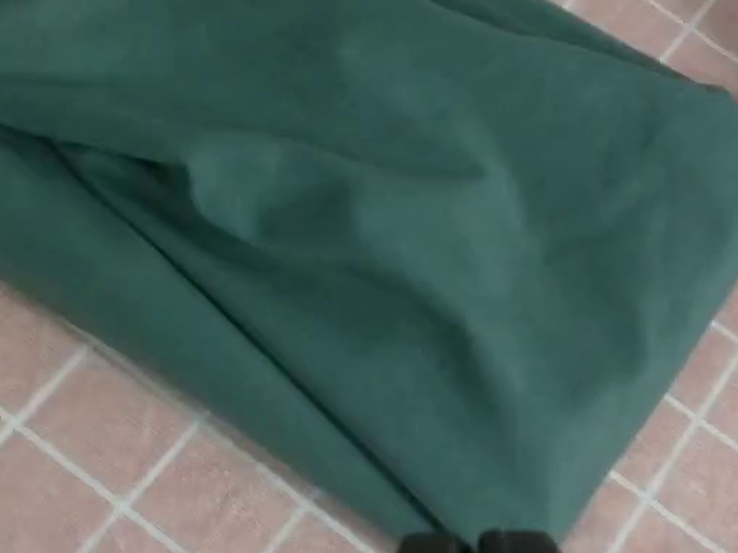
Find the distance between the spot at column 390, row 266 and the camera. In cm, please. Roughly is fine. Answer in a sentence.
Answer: It's roughly 45 cm from the lens.
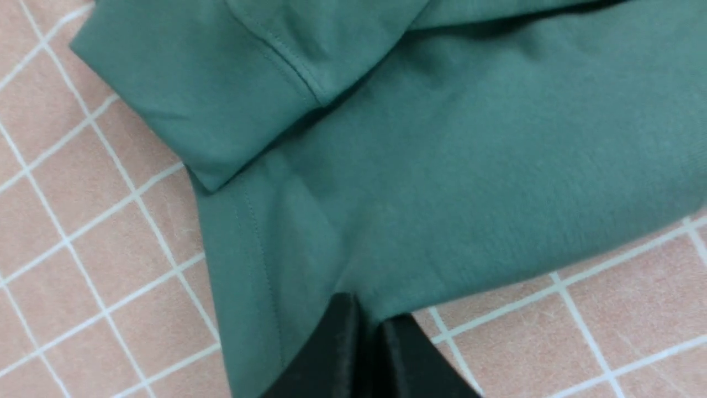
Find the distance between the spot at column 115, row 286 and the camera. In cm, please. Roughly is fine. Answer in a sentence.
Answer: It's roughly 24 cm from the lens.
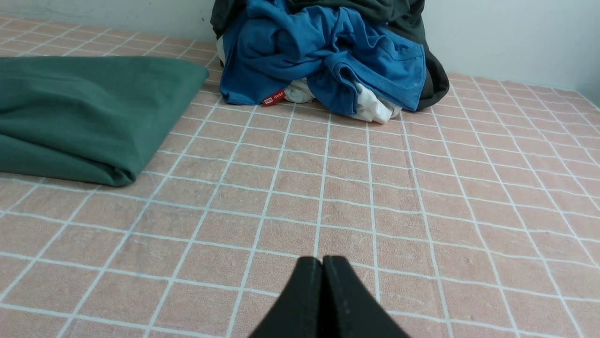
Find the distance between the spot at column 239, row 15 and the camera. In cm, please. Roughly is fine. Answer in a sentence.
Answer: It's roughly 54 cm from the lens.
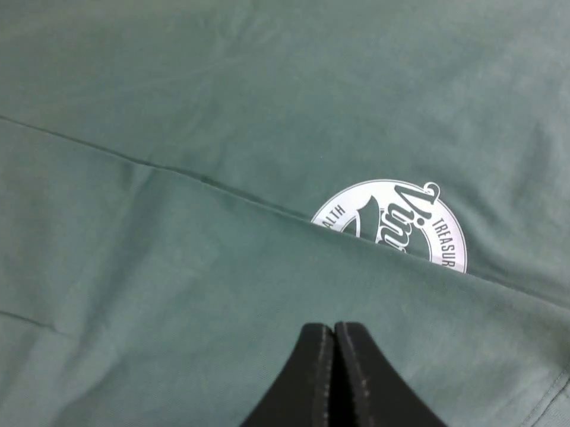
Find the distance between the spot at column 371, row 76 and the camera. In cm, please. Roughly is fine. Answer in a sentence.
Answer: It's roughly 31 cm from the lens.
